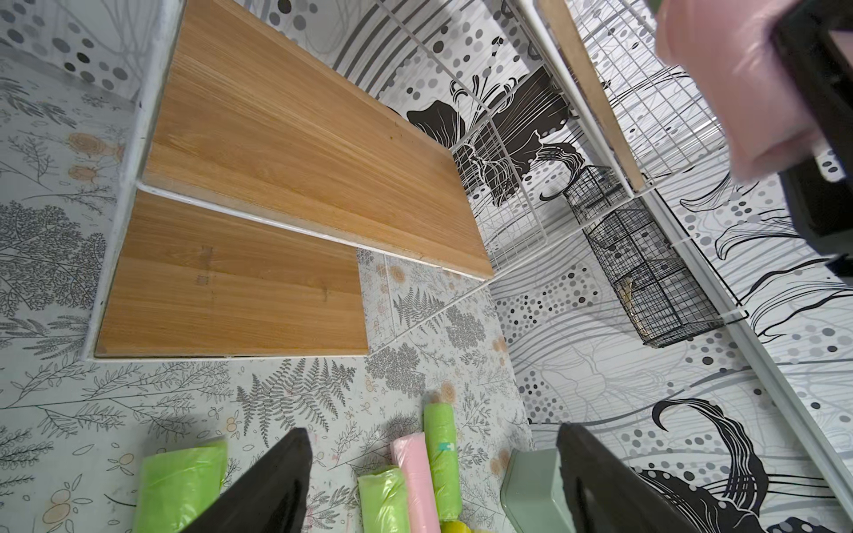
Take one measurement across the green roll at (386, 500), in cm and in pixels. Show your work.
Real size ≈ 5.6 cm
Edge pixels: (360, 504), (407, 498)
Size in the image = √((407 - 360)² + (504 - 498)²) = 47 px
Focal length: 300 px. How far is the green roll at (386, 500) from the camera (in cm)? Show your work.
Depth = focal length · real size / size in the image = 300 · 5.6 / 47 = 35.7 cm
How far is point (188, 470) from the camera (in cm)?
24.7
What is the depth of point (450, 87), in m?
0.497
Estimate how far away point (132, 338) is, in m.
0.284
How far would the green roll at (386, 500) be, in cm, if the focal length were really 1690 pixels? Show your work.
Depth = focal length · real size / size in the image = 1690 · 5.6 / 47 = 201.4 cm
